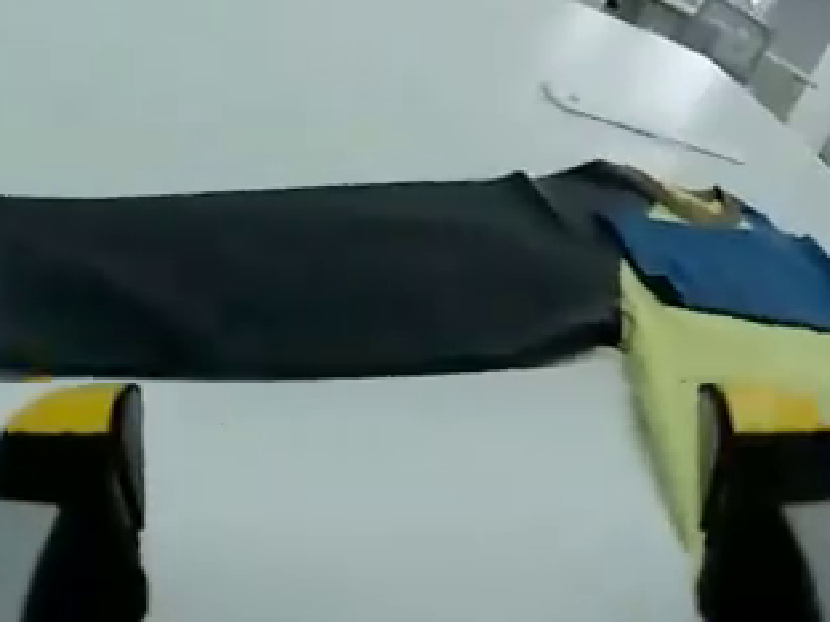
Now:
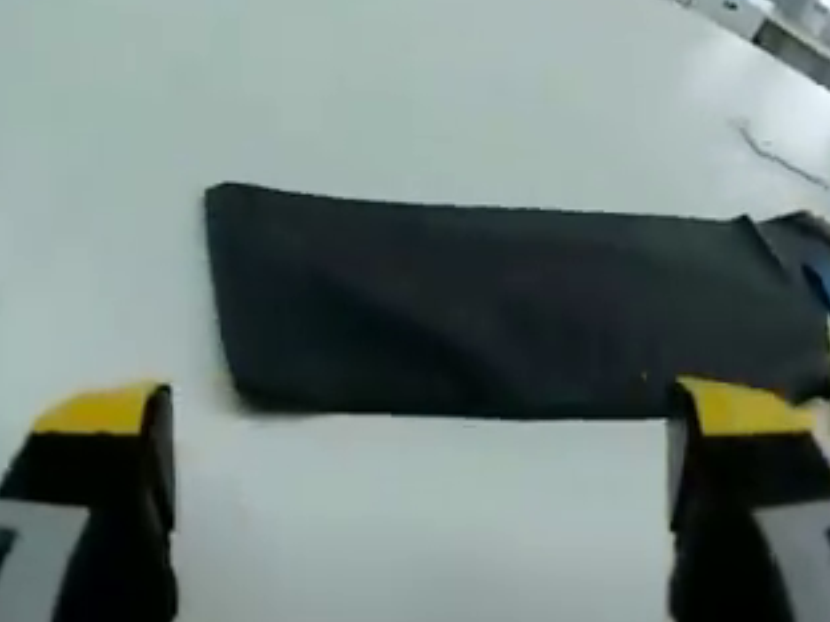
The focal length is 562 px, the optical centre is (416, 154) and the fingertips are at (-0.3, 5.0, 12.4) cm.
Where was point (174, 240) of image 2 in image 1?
out of view
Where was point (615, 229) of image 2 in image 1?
[371, 199]
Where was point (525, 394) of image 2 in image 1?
[275, 359]
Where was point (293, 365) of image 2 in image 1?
[26, 347]
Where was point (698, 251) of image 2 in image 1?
[462, 212]
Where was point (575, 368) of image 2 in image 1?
[328, 331]
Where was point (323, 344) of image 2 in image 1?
[68, 330]
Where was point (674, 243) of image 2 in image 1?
[434, 206]
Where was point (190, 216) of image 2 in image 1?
out of view
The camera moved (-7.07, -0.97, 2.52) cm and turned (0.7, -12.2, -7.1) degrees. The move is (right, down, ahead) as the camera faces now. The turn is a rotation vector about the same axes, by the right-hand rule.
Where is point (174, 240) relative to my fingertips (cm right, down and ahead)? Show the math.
Same point in image 1: out of view, so can't triangulate
Depth by eye ≈ 17.7 cm
Right of the camera ≈ -8.2 cm
Down from the camera ≈ 2.9 cm
Offset = (right, down, depth) − fingertips = (-8.2, 2.9, 17.7) − (-0.3, 5.0, 12.4) = (-7.9, -2.1, 5.3) cm
Between the fingers? no
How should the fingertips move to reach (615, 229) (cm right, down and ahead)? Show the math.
Same point in image 1: (371, 199)
Lens distortion: too large to triangulate
Depth by eye ≈ 27.0 cm
Right of the camera ≈ 10.1 cm
Down from the camera ≈ 3.8 cm
Offset = (right, down, depth) − fingertips = (10.1, 3.8, 27.0) − (-0.3, 5.0, 12.4) = (10.4, -1.2, 14.6) cm
Between the fingers? no
